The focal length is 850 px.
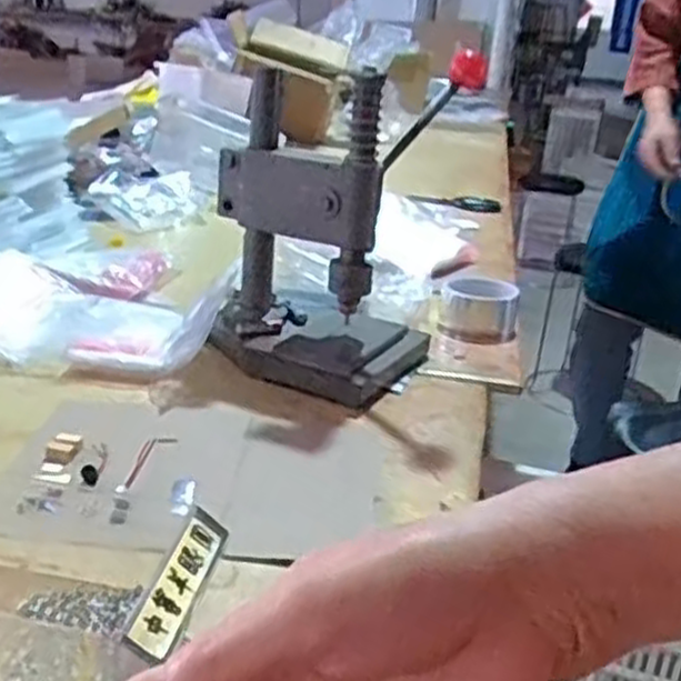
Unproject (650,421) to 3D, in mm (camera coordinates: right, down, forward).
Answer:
(517, 135, 1429)

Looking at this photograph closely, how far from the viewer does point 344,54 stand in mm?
2380

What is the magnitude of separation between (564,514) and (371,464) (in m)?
0.454

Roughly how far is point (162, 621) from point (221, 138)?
1.312 metres

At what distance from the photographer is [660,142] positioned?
164.8cm

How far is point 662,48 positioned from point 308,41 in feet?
3.386

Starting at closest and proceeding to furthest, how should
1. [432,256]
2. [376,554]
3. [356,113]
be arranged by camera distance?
1. [376,554]
2. [356,113]
3. [432,256]

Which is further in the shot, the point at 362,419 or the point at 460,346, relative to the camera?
the point at 460,346

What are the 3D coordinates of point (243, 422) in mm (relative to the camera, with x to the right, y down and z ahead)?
(-87, 73, 761)

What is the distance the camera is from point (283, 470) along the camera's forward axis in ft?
2.251

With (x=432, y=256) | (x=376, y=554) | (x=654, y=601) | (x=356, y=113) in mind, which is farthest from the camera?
(x=432, y=256)

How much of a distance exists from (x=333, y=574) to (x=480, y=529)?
0.047 m

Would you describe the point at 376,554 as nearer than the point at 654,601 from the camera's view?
Yes

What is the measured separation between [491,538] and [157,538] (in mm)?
382

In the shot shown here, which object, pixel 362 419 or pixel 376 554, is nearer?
pixel 376 554

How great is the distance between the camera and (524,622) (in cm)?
24.9

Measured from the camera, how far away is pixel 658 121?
1.631m

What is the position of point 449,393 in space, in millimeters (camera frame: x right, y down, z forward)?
(109, 53, 855)

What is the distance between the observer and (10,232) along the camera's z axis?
3.577 feet

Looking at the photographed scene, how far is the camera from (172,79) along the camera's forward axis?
6.551ft

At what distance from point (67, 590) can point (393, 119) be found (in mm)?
2179

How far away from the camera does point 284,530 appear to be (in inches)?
24.08

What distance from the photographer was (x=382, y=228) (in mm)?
1298
